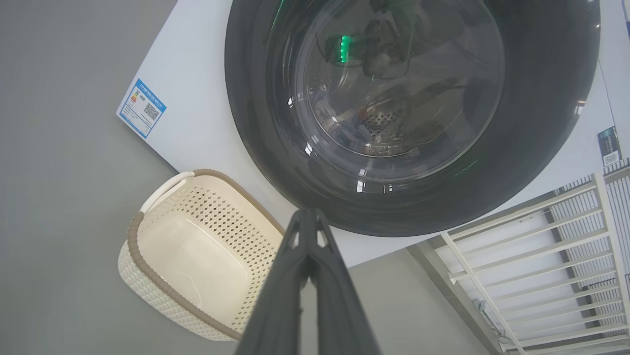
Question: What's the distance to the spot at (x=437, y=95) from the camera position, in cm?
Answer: Its depth is about 34 cm.

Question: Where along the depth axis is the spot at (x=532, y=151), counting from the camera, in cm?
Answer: The depth is 31 cm.

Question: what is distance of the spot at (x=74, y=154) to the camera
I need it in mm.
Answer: That's 397 mm.

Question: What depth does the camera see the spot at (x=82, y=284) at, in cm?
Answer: Maybe 33 cm.

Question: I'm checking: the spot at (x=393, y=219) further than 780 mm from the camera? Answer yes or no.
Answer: No

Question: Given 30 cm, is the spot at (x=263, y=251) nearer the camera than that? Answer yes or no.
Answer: No

